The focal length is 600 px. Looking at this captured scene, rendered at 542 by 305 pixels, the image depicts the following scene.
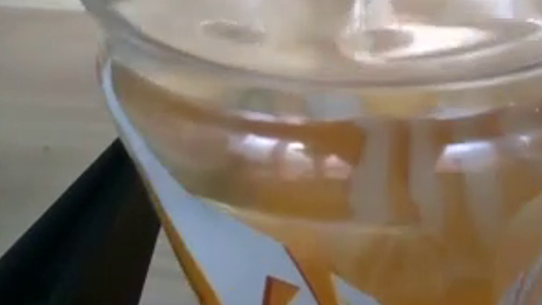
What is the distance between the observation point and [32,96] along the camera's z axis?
0.383 meters

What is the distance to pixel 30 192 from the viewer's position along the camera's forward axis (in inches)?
11.86

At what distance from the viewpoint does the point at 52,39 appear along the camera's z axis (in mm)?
452

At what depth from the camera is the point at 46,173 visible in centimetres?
31.3

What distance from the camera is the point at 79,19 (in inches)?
18.87

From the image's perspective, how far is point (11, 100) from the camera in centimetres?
38.2

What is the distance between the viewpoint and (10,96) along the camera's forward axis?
1.268ft
